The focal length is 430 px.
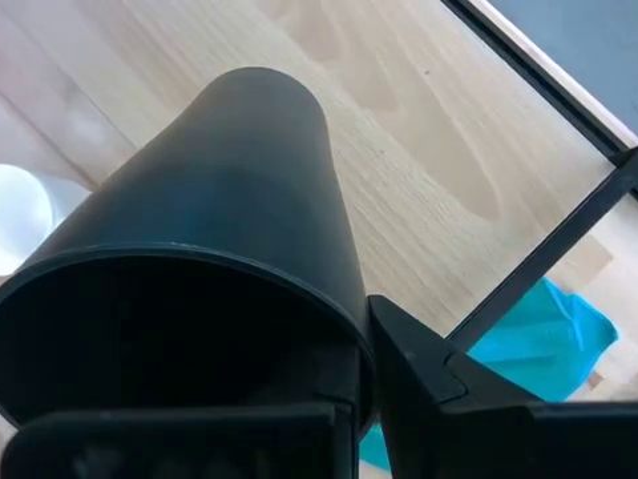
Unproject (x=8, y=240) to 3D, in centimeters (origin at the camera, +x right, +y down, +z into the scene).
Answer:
(-24.3, 0.1, 34.5)

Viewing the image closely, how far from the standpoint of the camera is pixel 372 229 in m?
0.26

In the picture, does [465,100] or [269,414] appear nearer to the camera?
[269,414]

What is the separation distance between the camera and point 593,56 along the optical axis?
3.902ft

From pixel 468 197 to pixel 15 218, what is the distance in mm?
339

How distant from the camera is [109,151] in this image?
0.43m

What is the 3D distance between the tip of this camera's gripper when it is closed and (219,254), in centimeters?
5.0

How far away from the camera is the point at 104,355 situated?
116 millimetres

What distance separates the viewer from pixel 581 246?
0.39m

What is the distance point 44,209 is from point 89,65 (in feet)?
0.41

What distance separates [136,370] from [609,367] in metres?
0.42

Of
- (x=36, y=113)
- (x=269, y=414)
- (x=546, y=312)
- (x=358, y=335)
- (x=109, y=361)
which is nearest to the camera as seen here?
(x=269, y=414)

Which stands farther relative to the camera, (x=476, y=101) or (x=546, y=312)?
(x=546, y=312)

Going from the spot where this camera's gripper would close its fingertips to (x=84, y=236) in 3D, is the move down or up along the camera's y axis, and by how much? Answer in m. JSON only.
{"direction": "up", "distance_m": 0.019}

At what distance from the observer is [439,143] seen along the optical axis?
0.26 metres

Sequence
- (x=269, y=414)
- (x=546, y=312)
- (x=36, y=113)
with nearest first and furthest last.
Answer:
(x=269, y=414), (x=546, y=312), (x=36, y=113)

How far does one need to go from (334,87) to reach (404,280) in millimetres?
125

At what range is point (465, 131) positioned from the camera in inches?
10.18

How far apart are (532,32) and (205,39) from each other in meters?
1.25

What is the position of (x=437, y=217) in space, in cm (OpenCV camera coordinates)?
(7.2, -1.3, 25.8)

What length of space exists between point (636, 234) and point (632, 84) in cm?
107.5

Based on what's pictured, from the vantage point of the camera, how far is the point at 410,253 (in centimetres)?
25.8

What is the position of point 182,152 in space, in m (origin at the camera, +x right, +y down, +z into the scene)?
(-0.033, -0.021, 0.108)

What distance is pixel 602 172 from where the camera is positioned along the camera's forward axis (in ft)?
0.82

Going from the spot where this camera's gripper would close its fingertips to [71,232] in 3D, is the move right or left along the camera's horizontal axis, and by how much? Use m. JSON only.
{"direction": "left", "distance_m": 0.059}

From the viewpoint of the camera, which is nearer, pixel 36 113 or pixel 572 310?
pixel 572 310

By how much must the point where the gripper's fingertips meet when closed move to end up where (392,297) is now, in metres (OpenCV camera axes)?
(0.030, 0.016, 0.149)
